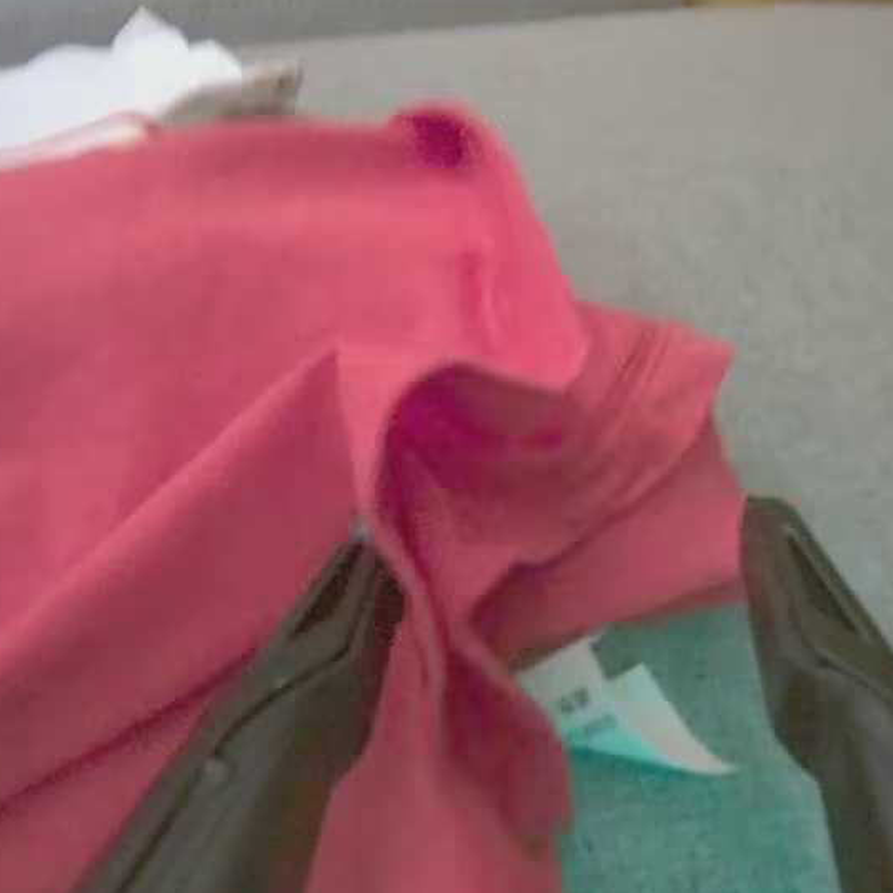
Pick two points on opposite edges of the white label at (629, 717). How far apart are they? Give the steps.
Physical size ≈ 1.5 cm
Opposite edges: (589, 752), (662, 691)
Size in the image = √((662 − 589)² + (752 − 691)²) = 95 px
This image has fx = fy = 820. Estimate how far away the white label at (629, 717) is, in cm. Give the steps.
Distance = focal length × physical size ÷ size in the image = 820 × 1.5 ÷ 95 = 12.9 cm
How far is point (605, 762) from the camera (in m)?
0.129
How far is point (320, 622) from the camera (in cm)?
8.8
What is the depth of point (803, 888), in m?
0.120
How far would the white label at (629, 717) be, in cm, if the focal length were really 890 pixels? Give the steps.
Distance = focal length × physical size ÷ size in the image = 890 × 1.5 ÷ 95 = 14.1 cm
